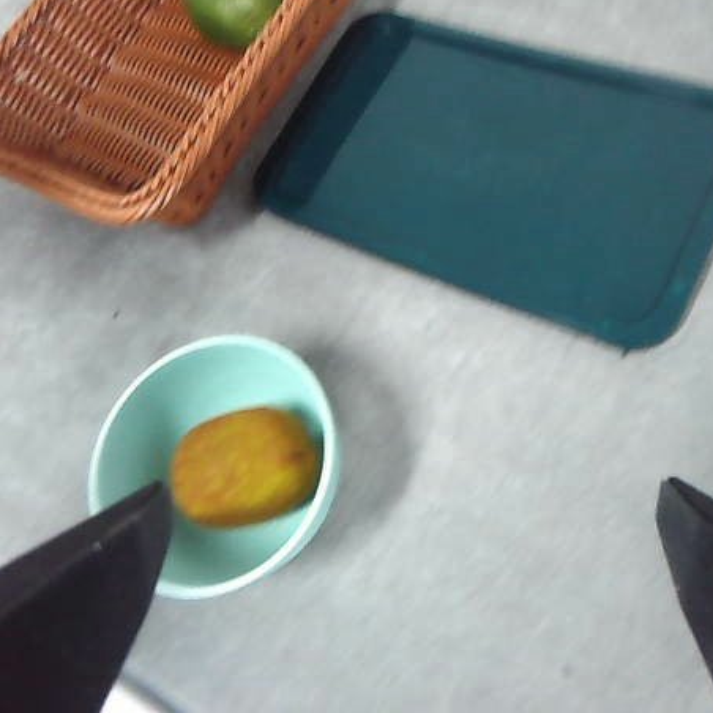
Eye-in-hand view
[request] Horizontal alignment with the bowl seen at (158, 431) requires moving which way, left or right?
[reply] left
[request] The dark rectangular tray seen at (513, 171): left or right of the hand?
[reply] right
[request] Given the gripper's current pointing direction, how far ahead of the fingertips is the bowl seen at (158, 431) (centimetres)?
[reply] 22.0
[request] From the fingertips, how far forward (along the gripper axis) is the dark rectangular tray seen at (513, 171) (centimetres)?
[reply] 31.1
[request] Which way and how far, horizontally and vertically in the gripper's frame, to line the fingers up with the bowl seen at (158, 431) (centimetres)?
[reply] left 13.3, down 10.8
